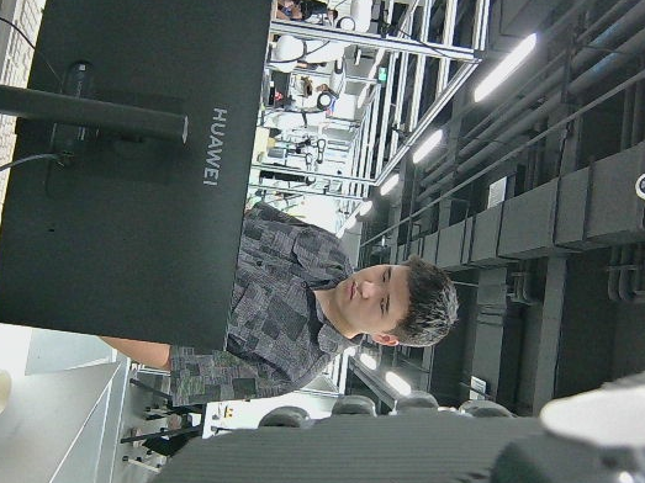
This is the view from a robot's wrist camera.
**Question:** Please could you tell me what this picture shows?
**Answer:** It shows a sideways view of a person in a patterned shirt behind the back of a dark monitor, in a large room with metal framing and bright ceiling lights.

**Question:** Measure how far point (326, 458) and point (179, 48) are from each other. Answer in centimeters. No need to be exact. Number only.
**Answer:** 78

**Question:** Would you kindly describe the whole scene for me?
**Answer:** The photo is turned on its side and shows a person with short dark hair and a patterned grey shirt behind a black Huawei monitor, seen from the back. Behind them is a large indoor space with metal frames and white robot-like equipment. Long lights, ducts and pipes run along the dark ceiling.

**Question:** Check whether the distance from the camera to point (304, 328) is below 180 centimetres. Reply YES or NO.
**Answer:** YES

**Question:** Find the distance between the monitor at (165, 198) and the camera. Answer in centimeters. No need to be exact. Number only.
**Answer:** 77

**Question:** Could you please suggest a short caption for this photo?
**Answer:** Person behind a monitor in a workshop

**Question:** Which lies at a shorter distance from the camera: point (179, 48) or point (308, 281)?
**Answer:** point (179, 48)

